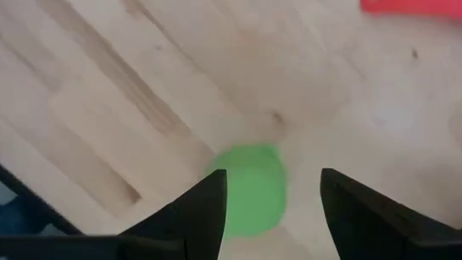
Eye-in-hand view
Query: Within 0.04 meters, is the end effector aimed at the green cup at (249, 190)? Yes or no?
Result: no
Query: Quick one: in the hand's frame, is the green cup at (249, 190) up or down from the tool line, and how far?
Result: 7.5 centimeters down
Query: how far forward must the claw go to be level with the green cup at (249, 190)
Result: 11.0 centimeters
